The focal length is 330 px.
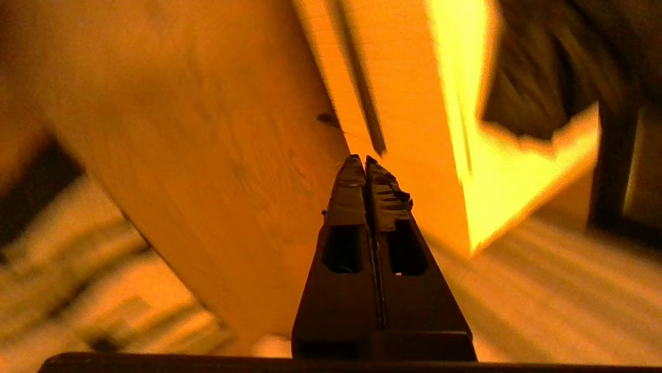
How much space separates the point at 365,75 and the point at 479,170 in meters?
0.196

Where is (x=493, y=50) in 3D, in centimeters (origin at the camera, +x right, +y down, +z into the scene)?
(16.8, -14.4, 34.5)

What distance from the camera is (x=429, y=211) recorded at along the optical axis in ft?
1.640

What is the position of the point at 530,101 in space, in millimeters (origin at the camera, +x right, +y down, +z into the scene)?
(206, -90, 344)

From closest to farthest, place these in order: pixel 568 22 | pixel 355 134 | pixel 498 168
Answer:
pixel 568 22, pixel 498 168, pixel 355 134

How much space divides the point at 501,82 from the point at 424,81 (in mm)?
80

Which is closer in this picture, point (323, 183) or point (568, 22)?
point (568, 22)

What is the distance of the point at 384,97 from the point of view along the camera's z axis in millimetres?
447

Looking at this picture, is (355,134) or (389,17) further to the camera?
(355,134)

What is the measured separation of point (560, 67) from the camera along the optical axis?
0.323 metres

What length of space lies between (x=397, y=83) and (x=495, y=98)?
113 mm

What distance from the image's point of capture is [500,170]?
42.5 centimetres

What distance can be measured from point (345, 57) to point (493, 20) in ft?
0.688

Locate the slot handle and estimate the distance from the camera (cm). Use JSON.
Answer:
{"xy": [362, 104], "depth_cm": 50.2}

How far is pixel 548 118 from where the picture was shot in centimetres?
34.5

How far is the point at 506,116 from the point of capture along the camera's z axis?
363 millimetres

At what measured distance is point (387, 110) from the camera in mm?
456

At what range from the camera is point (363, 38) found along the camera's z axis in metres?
0.422
